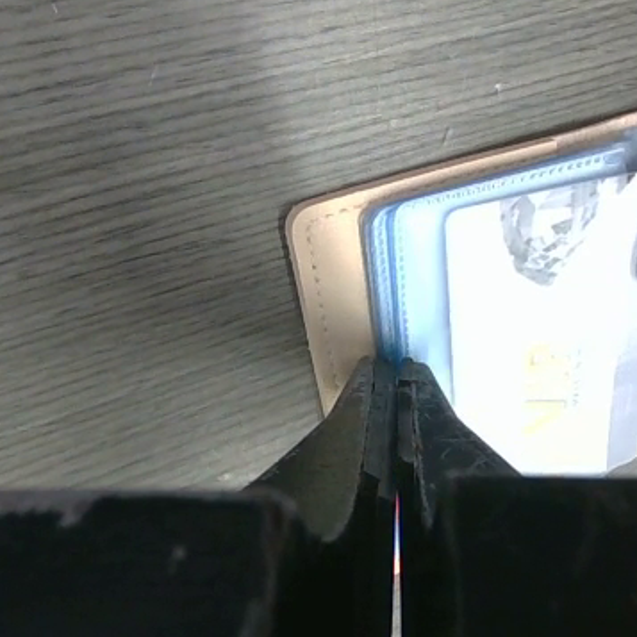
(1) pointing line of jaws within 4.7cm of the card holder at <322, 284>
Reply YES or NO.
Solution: YES
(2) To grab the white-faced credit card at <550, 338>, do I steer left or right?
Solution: right
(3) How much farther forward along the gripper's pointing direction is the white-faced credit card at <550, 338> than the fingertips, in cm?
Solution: 1.3
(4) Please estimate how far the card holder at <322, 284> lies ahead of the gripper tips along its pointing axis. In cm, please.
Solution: 0.6
